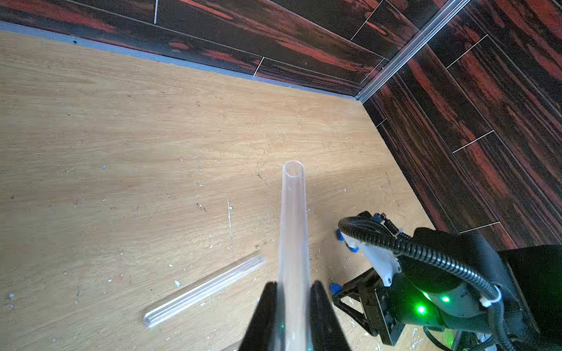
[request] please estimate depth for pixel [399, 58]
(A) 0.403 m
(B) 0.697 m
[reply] B
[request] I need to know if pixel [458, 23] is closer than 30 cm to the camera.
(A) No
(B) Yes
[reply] A
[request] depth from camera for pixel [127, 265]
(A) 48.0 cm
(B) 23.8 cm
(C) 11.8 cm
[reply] B
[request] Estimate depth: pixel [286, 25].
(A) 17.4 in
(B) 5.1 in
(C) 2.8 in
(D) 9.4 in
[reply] A
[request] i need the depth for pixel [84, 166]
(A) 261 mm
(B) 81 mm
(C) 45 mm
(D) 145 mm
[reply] A
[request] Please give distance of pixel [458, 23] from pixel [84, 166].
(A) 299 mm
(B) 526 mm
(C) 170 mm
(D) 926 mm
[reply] D
